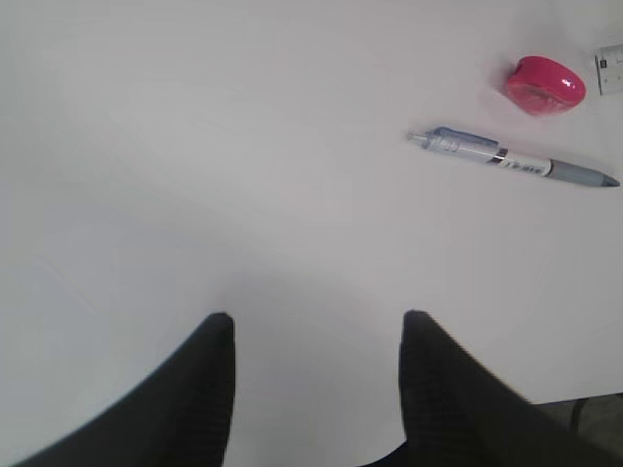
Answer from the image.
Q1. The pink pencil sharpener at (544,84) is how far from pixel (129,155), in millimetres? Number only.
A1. 237

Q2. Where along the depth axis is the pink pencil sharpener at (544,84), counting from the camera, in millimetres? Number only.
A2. 292

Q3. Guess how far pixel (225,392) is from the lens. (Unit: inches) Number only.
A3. 4.3

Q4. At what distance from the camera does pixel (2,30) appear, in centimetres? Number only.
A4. 25.8

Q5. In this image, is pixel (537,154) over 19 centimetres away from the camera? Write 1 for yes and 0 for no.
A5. 1

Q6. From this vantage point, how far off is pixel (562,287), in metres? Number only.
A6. 0.343

